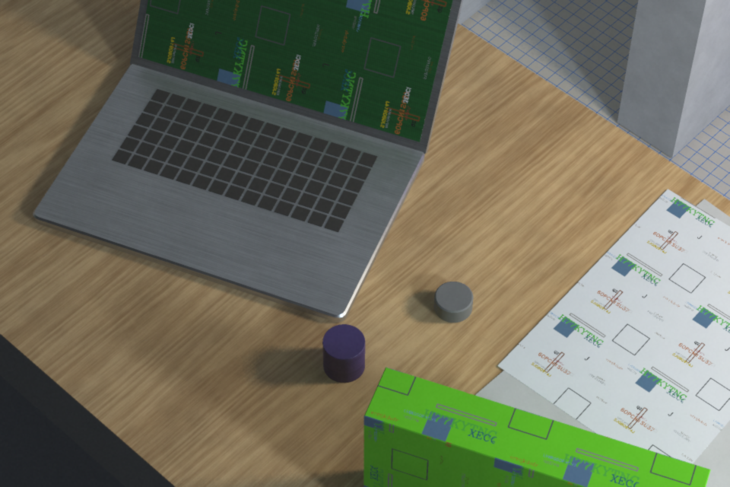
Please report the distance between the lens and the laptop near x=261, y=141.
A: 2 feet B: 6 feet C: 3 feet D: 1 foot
B
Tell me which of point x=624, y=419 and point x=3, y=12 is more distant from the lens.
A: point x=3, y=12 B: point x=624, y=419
A
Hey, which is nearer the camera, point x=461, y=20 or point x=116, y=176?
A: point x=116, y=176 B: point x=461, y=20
A
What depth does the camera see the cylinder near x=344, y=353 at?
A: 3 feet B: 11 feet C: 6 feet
C
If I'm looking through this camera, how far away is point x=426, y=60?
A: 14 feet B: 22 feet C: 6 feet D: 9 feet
C
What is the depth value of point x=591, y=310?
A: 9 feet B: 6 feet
B
